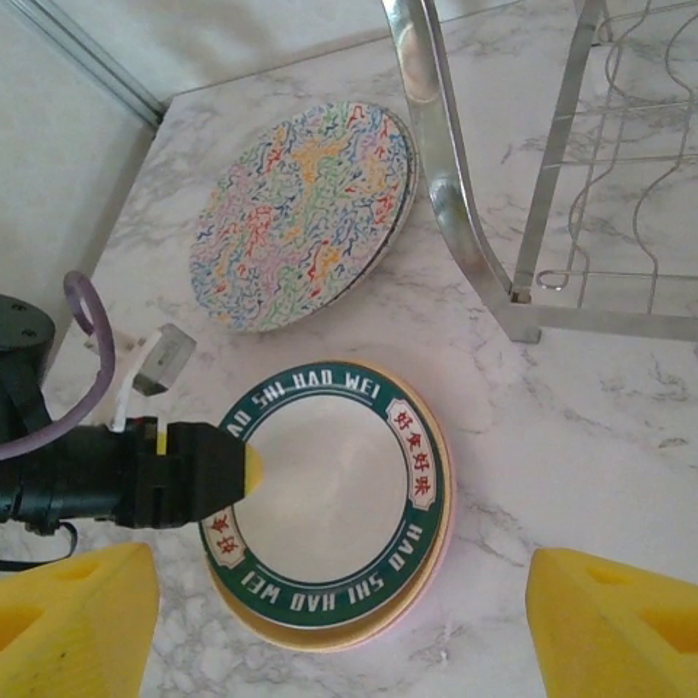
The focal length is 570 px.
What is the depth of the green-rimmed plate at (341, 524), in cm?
38.0
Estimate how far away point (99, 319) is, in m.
0.29
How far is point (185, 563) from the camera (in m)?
0.48
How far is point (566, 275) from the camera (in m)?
0.39
